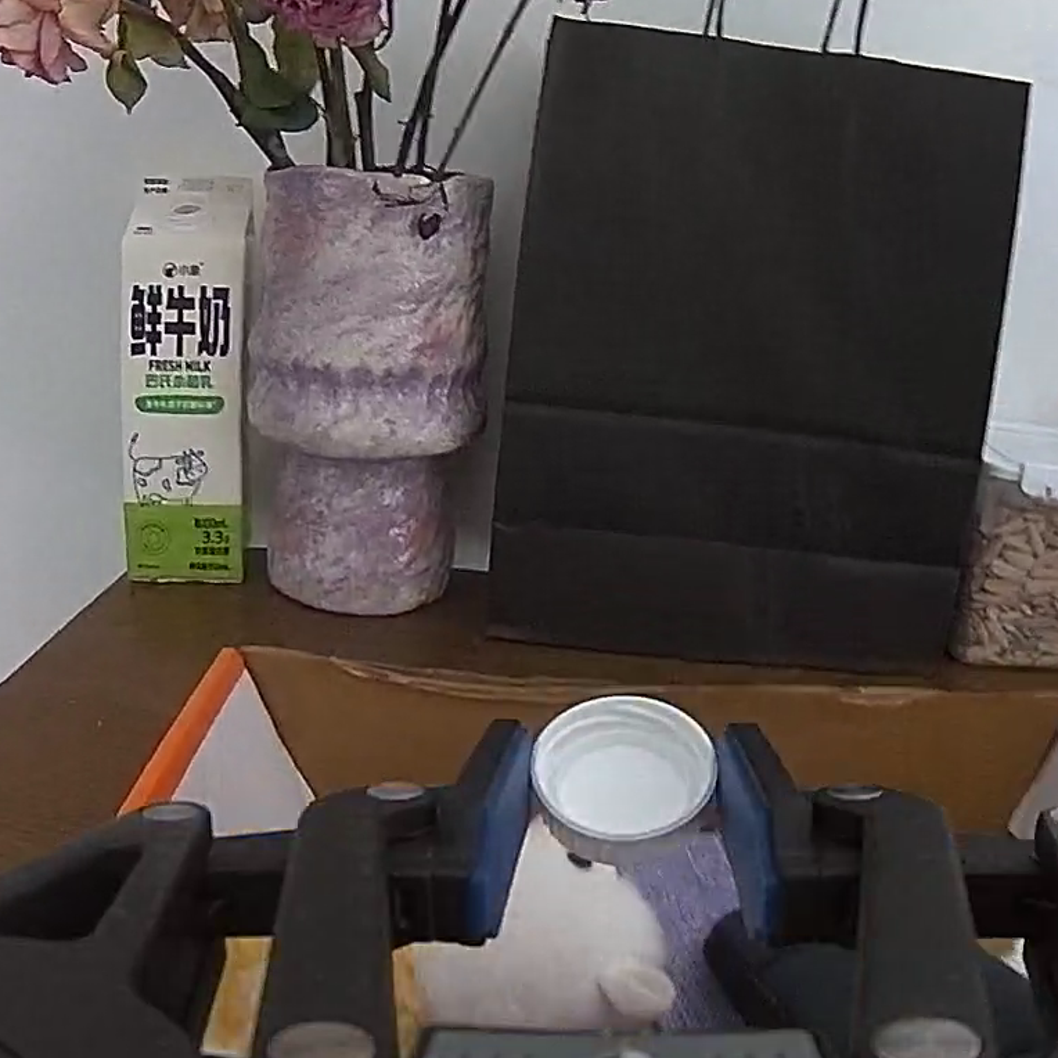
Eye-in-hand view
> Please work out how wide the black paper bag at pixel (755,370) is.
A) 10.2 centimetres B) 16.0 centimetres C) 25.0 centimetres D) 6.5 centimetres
C
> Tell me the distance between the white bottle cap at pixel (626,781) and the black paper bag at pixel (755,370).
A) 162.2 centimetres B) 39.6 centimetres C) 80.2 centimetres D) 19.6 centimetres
B
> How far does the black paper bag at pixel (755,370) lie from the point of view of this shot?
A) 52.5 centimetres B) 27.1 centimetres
A
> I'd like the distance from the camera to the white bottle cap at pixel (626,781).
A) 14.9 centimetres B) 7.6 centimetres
A
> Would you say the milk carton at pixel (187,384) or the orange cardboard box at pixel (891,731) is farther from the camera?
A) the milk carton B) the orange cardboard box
A
